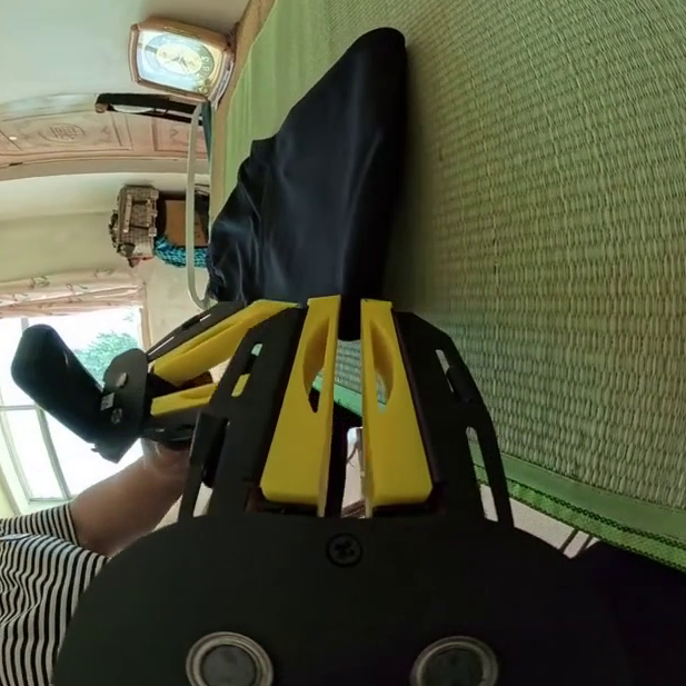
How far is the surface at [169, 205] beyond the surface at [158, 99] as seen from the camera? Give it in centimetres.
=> 123.4cm
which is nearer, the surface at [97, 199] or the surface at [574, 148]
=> The surface at [574, 148]
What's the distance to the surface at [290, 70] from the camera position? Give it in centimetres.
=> 35.7cm
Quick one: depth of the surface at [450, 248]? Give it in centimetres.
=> 17.1cm
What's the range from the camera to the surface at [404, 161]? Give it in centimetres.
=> 18.9cm
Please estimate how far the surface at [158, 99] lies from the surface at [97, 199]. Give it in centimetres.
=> 189.7cm
